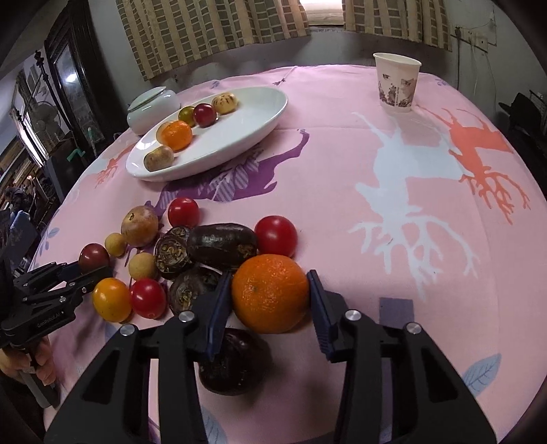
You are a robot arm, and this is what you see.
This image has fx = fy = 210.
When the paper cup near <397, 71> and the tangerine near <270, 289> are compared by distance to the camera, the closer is the tangerine.
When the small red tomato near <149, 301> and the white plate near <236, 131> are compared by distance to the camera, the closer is the small red tomato.
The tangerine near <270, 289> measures 3.9 cm across.
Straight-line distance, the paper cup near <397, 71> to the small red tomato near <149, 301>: 36.4 cm.
